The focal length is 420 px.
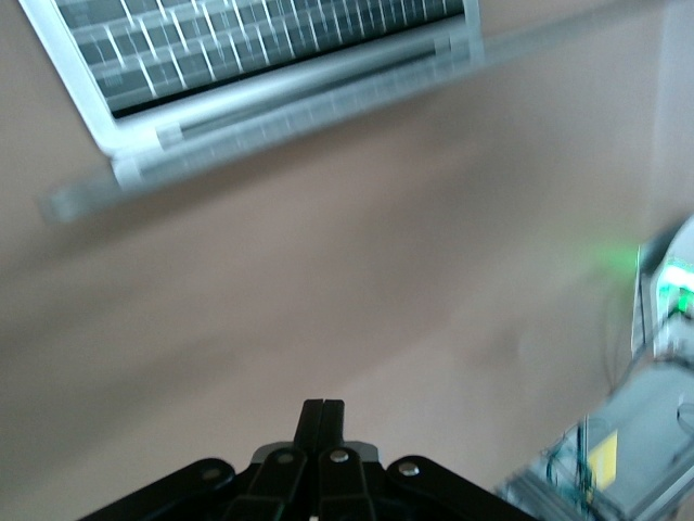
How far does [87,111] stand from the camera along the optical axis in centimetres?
24.9

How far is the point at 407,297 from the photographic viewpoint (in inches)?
16.41

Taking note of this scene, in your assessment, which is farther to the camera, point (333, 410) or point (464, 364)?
point (464, 364)

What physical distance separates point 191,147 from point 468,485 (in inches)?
10.31

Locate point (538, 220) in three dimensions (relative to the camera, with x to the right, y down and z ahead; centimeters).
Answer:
(21.1, -5.0, 47.0)

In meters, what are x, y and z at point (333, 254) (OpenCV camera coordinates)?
(-0.015, -0.009, 0.363)

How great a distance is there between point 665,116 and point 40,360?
2.255 feet

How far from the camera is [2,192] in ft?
0.80

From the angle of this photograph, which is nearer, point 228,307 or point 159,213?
point 159,213

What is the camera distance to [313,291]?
365 millimetres

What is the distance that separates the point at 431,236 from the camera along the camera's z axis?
406 millimetres

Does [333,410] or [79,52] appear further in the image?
[79,52]

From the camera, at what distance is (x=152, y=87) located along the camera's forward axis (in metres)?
0.26

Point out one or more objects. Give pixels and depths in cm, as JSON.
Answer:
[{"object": "laptop", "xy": [271, 66], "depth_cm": 28.8}]

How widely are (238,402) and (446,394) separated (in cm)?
24.9

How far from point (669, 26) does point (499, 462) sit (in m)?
0.58

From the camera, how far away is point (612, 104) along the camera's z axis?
0.46 metres

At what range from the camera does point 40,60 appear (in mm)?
235
